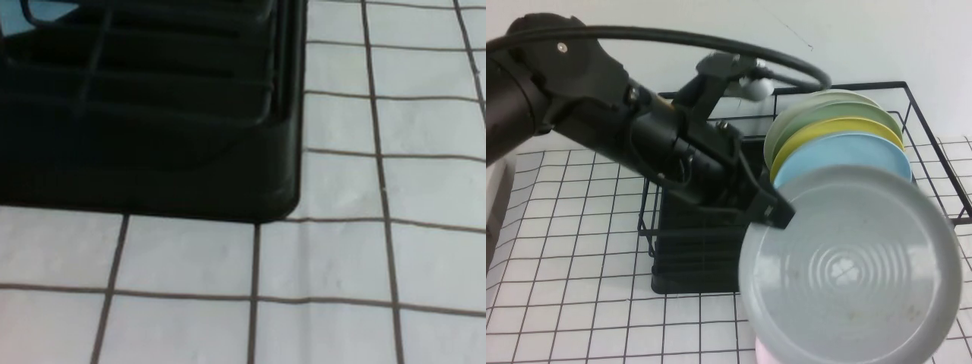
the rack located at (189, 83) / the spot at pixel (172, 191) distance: 47mm
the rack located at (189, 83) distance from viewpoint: 374mm
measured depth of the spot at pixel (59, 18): 406mm
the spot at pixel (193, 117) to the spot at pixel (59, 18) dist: 98mm
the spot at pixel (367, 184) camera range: 387mm
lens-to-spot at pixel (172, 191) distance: 361mm
